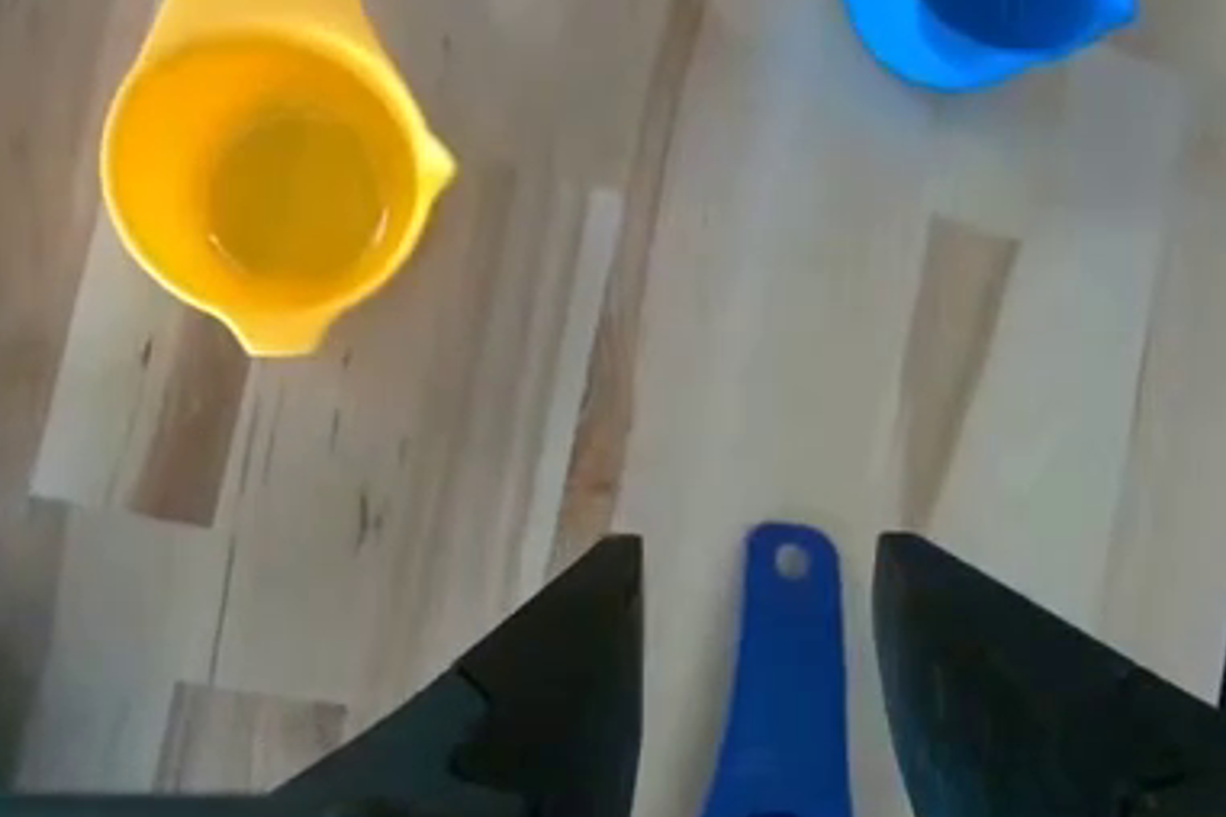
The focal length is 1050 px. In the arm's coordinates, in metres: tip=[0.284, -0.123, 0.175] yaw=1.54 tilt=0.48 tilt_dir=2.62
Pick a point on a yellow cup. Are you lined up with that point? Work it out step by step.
Yellow cup: pixel (278, 168)
Going straight down, the gripper lands at: (554, 521)
Offset right in the image: about -0.075 m
Offset up in the image: about 0.093 m
Image right, in the arm's axes = (cos(yaw), sin(yaw)) = (cos(1.54), sin(1.54)) = (0.031, 1.000)
Image up, in the arm's axes = (-sin(yaw), cos(yaw)) = (-1.000, 0.031)
Move = offset right * image right + offset up * image up = -0.075 * (0.031, 1.000) + 0.093 * (-1.000, 0.031) = (-0.095, -0.072) m
Target = tip + move = (0.284, -0.123) + (-0.095, -0.072) = (0.189, -0.195) m
Distance to move = sqrt((-0.095)^2 + (-0.072)^2) = 0.119 m
Lined up (within 0.02 m)? 0.119 >= 0.02, so no
